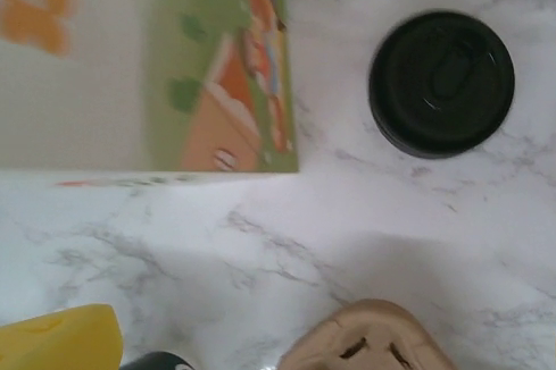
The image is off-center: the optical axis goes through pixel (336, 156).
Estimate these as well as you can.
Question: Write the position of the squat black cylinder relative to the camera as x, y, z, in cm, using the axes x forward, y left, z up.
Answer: [25.9, -6.1, 4.2]

